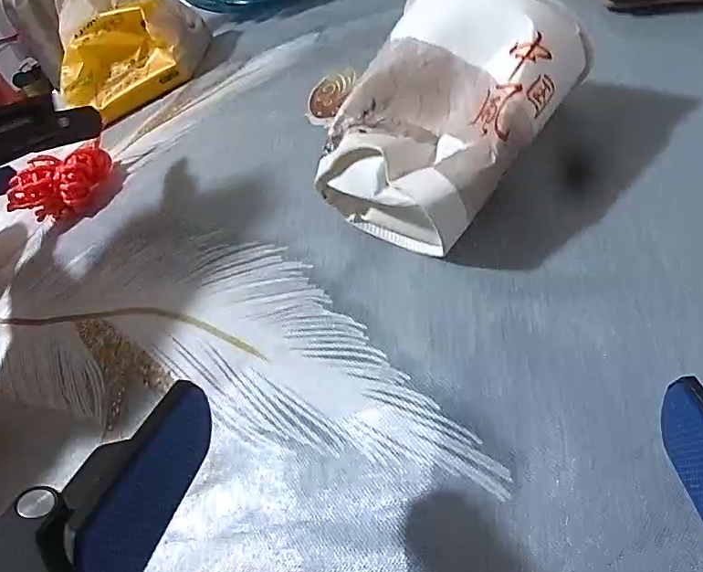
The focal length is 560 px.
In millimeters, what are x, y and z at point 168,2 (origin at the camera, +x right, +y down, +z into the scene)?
(-152, -215, 387)

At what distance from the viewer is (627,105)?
0.603 feet

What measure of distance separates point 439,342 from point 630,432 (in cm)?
6.1

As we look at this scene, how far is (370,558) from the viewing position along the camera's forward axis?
0.131 m

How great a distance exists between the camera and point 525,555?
0.377ft

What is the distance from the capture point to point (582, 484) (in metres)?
0.118

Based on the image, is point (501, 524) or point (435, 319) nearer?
point (501, 524)

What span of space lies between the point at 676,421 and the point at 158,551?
6.02 inches

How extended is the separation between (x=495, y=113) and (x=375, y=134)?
40mm

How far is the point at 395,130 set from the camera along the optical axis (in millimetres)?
177

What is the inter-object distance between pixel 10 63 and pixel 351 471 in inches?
128.31

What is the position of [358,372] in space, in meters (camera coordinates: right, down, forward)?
(0.002, 0.026, 0.168)

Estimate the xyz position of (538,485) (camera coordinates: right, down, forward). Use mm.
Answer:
(43, 49, 124)

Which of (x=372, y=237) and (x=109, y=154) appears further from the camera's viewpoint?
(x=109, y=154)

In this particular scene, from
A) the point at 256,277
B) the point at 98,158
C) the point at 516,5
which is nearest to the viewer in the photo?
the point at 516,5

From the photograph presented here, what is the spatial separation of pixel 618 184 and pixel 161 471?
0.155m

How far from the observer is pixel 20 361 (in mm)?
264

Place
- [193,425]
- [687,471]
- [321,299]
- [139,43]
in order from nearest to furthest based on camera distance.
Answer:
[687,471] < [193,425] < [321,299] < [139,43]

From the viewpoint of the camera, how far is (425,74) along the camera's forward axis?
17.8cm

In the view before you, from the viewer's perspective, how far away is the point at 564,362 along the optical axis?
139 millimetres

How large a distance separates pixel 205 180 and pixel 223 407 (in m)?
0.141

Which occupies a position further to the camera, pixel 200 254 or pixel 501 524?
pixel 200 254

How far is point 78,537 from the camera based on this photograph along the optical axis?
0.243ft
